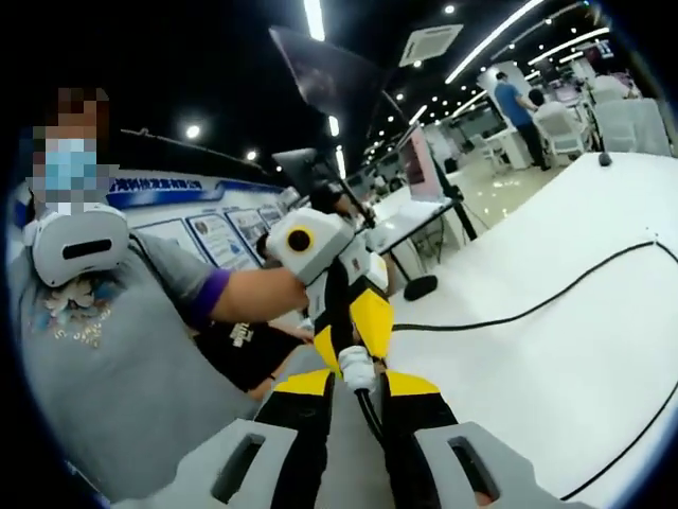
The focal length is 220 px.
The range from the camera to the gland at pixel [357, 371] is 0.12 m.
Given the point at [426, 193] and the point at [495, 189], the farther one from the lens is the point at [495, 189].
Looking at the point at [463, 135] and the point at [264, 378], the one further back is the point at [463, 135].
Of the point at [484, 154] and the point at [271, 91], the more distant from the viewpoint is the point at [484, 154].
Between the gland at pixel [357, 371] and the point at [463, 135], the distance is 6.13 m.
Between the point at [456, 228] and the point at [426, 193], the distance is 1.43 m.
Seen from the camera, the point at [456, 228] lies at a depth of 1.88 m.
